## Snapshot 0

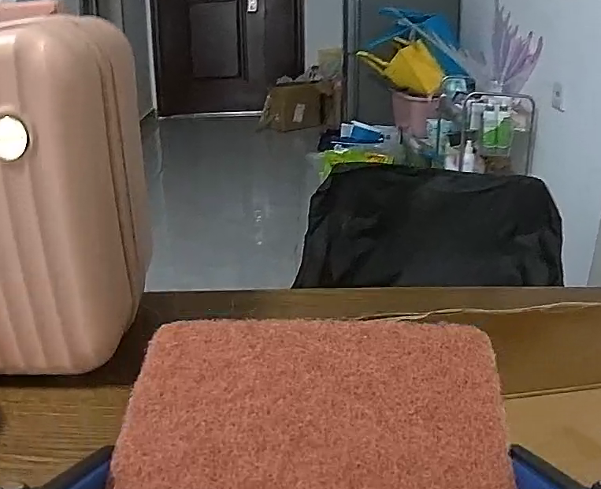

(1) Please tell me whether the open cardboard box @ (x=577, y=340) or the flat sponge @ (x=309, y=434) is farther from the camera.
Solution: the open cardboard box
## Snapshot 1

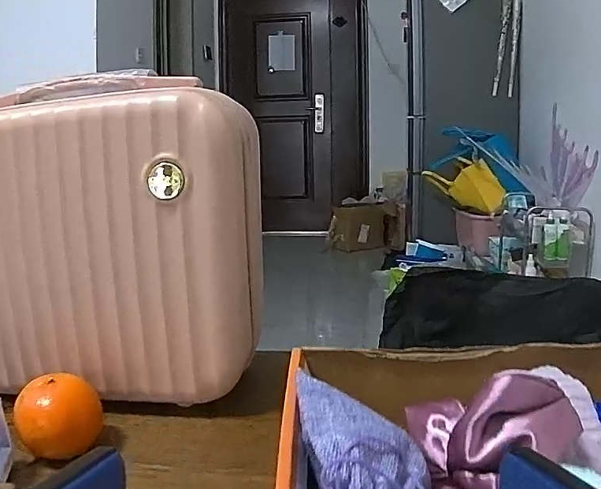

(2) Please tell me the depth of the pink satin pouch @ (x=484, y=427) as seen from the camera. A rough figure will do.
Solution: around 27 cm
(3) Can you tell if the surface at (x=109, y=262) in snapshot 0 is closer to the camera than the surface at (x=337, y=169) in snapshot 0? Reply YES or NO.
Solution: YES
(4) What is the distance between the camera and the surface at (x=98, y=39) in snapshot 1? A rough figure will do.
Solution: around 250 cm
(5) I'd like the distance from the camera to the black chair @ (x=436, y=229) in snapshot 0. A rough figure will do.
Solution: around 114 cm
